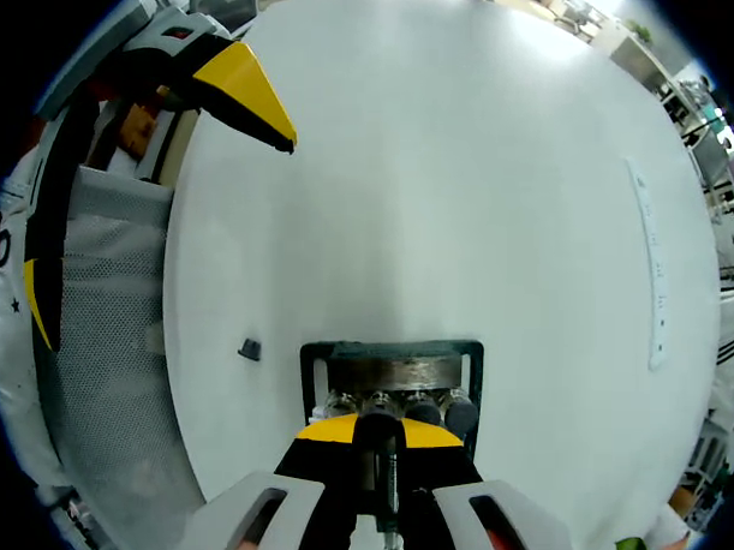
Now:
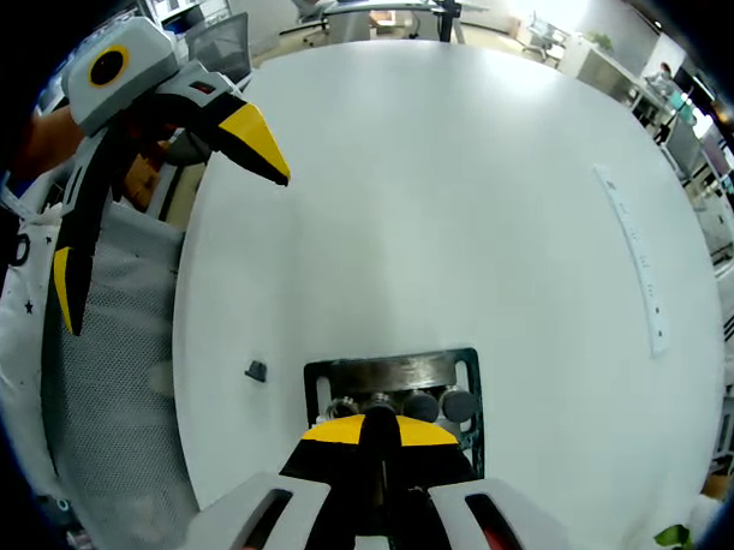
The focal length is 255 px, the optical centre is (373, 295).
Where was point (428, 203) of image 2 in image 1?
[447, 174]
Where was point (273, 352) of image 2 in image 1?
[267, 330]
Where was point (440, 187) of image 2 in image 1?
[462, 158]
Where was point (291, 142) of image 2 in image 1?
[295, 92]
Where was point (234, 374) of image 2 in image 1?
[227, 351]
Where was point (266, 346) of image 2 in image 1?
[259, 323]
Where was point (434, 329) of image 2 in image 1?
[441, 317]
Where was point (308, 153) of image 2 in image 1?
[314, 105]
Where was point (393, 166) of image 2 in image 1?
[411, 127]
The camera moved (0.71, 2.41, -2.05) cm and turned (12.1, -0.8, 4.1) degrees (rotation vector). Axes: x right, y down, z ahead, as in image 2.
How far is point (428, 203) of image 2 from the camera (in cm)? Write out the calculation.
Same point in image 1: (447, 174)
Lens distortion: too large to triangulate
Depth ≈ 22.9 cm
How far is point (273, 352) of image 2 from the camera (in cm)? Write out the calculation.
Same point in image 1: (267, 330)
Lens distortion: too large to triangulate
Depth ≈ 19.9 cm
